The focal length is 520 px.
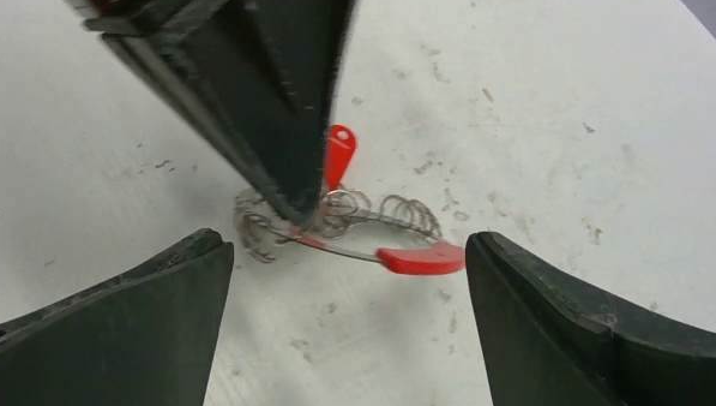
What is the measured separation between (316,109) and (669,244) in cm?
33.7

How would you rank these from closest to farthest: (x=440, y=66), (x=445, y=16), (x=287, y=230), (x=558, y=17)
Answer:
(x=287, y=230), (x=440, y=66), (x=445, y=16), (x=558, y=17)

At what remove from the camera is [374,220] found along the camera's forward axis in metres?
0.31

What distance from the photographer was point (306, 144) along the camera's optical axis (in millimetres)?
161

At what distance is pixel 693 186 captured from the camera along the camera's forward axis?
1.395ft

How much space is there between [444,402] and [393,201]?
11.5cm

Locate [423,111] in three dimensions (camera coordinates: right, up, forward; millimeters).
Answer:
(46, 64, 358)

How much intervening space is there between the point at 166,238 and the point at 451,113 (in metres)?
0.21

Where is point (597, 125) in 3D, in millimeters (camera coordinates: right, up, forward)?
(194, 63, 417)

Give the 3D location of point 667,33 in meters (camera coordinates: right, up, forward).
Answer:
(0.319, 0.175, 0.525)

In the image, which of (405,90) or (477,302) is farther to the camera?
(405,90)

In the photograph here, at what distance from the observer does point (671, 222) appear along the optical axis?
0.40 m

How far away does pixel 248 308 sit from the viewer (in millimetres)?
259

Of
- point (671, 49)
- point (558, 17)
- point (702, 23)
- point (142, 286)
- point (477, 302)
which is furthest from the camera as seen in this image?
point (702, 23)

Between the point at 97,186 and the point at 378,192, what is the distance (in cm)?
15.3

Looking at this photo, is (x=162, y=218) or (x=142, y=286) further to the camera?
(x=162, y=218)

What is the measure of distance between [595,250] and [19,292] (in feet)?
1.10

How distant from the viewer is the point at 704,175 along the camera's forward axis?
437 mm

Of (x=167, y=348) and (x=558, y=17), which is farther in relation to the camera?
(x=558, y=17)

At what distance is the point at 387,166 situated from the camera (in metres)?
0.33

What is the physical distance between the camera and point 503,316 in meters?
0.12

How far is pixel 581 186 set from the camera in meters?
0.38

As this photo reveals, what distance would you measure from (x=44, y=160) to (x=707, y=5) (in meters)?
0.67
